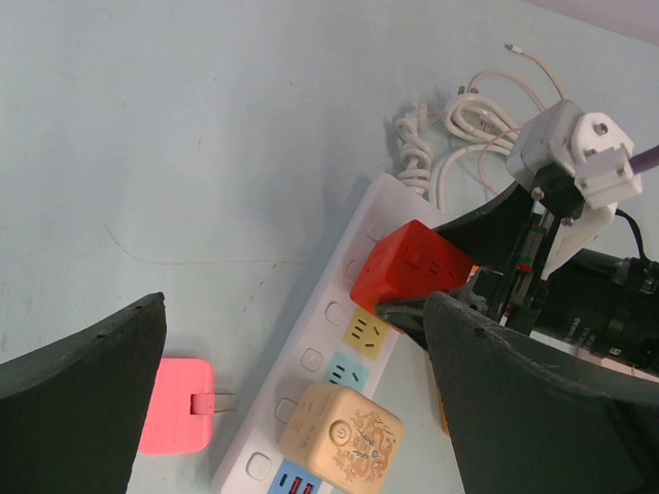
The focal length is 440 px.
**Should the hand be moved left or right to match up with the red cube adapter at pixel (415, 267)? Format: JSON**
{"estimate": "right"}

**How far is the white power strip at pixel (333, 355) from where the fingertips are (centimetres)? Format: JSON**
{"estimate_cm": 21.2}

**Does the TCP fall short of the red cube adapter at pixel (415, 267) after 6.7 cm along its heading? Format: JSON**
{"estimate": true}

